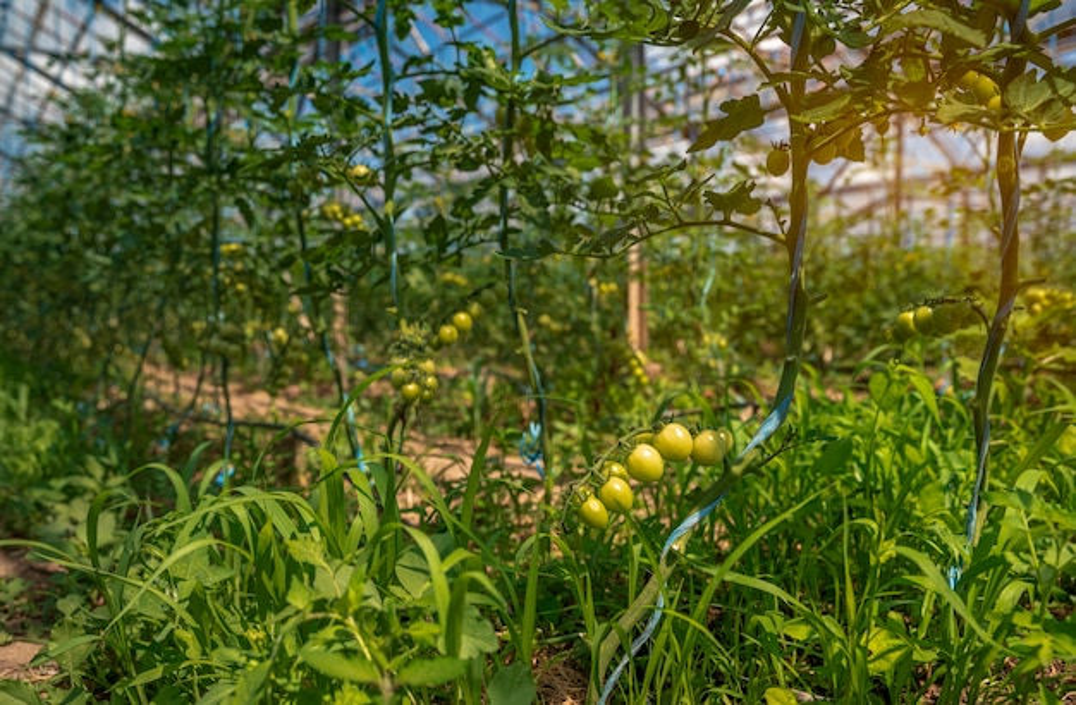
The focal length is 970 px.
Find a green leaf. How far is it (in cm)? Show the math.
Pixel: (937, 24)
Edge pixels: (892, 18), (985, 35)
Span in the image = sqrt((985 - 892)^2 + (35 - 18)^2) = 95 px
Actual span: about 11.2 cm
Depth = focal length * actual span / span in the image = 970 * 11.2 / 95 = 114.4 cm
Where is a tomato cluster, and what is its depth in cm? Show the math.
Pixel: (647, 468)
Edge pixels: (578, 506), (726, 429)
Span in the image = sqrt((726 - 578)^2 + (506 - 429)^2) = 167 px
Actual span: about 21.7 cm
Depth = focal length * actual span / span in the image = 970 * 21.7 / 167 = 126.0 cm
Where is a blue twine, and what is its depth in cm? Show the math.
Pixel: (758, 435)
Edge pixels: (604, 704), (805, 18)
Span in the image = sqrt((805 - 604)^2 + (704 - 18)^2) = 715 px
Actual span: about 96.6 cm
Depth = focal length * actual span / span in the image = 970 * 96.6 / 715 = 131.1 cm
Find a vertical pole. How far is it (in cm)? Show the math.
Pixel: (636, 145)
Edge pixels: (636, 45), (636, 348)
Span in the image = 348 - 45 = 303 px
Actual span: about 143.6 cm
Depth = focal length * actual span / span in the image = 970 * 143.6 / 303 = 459.7 cm
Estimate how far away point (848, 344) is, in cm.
571.0
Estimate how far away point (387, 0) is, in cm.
198.9
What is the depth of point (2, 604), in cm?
210.7
